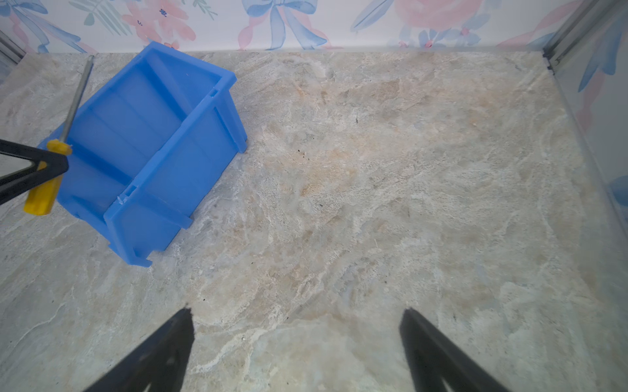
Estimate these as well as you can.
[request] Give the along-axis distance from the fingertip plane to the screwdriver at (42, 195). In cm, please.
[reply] about 13.2 centimetres
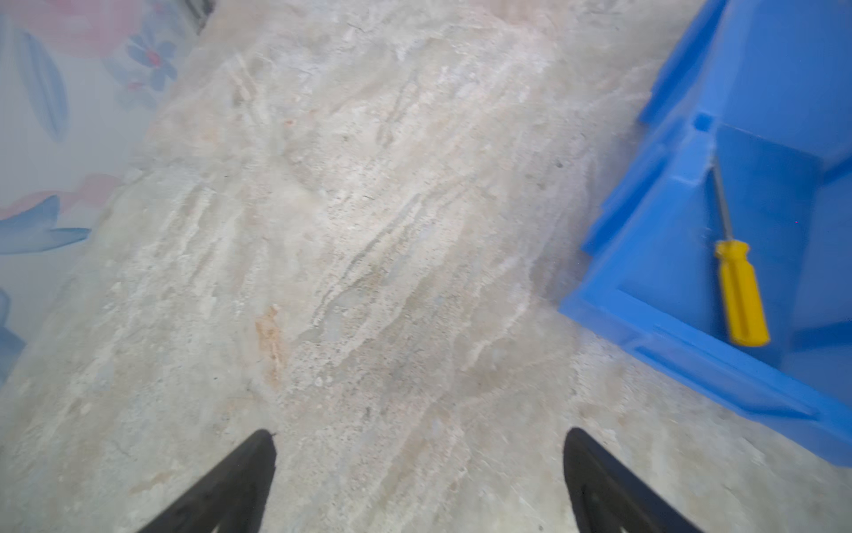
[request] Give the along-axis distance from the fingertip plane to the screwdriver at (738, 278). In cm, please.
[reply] about 11.2 centimetres
